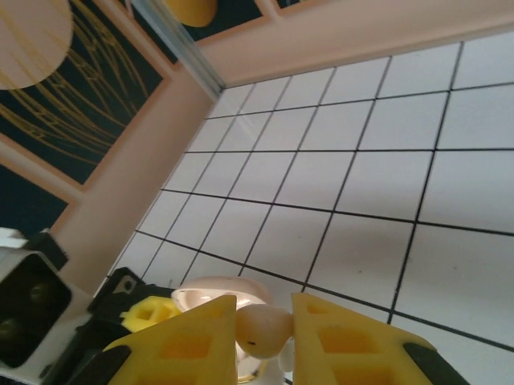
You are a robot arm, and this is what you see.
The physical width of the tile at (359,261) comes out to 0.092 metres.
